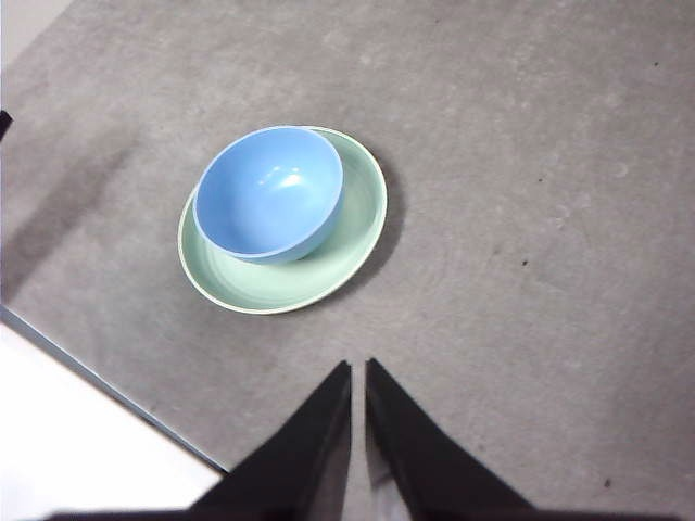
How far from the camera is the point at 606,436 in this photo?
0.332 metres

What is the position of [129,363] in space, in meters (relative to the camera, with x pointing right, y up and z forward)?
(-0.203, -0.094, 0.442)

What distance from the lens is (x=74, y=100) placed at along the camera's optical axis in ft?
2.083

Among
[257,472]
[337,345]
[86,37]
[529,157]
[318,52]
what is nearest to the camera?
[257,472]

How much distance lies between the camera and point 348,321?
1.352ft

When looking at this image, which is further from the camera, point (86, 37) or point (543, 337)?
point (86, 37)

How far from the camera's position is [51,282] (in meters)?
0.505

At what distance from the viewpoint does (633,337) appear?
14.05 inches

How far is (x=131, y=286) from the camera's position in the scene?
0.481 metres

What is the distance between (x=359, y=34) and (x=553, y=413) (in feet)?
1.486

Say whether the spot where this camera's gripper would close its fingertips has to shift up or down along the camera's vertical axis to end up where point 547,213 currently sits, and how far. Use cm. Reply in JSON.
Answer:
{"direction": "up", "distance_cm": 6.8}

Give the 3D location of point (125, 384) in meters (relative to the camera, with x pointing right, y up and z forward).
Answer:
(-0.203, -0.111, 0.432)

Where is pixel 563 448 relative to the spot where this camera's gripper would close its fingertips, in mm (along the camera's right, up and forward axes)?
(140, -100, 212)

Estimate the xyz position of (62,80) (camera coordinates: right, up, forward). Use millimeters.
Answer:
(-395, 240, 662)

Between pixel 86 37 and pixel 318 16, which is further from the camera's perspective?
pixel 86 37

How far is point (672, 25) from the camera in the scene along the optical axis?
0.474 m

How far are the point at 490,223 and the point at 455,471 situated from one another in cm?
36.9

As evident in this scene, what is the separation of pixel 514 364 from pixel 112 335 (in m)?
0.357

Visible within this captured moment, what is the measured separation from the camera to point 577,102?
1.506ft

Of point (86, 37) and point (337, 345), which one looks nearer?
point (337, 345)

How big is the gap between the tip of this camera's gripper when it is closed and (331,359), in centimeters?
28.3

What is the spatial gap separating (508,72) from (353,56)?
6.81 inches

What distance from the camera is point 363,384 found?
1.261 ft

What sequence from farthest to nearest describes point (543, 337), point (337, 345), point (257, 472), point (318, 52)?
point (318, 52) → point (337, 345) → point (543, 337) → point (257, 472)

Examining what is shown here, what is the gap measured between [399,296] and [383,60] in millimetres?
284

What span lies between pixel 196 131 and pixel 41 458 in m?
0.356

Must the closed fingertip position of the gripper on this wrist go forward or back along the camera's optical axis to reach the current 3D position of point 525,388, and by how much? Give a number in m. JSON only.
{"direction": "forward", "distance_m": 0.235}
